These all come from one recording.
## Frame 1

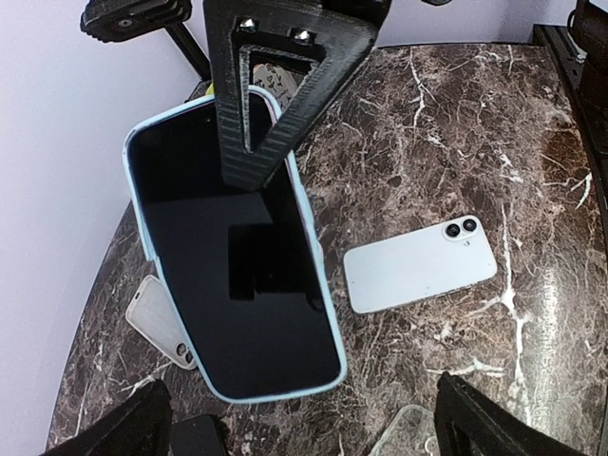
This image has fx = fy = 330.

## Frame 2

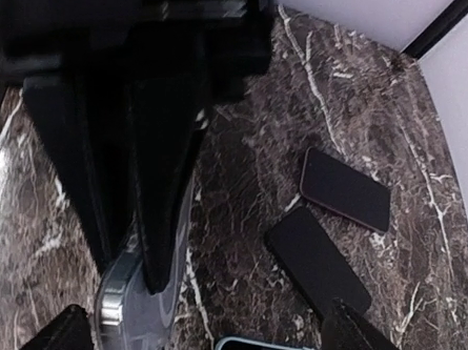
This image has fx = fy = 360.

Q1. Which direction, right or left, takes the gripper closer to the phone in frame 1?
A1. Right

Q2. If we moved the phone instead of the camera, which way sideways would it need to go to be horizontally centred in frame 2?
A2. Left

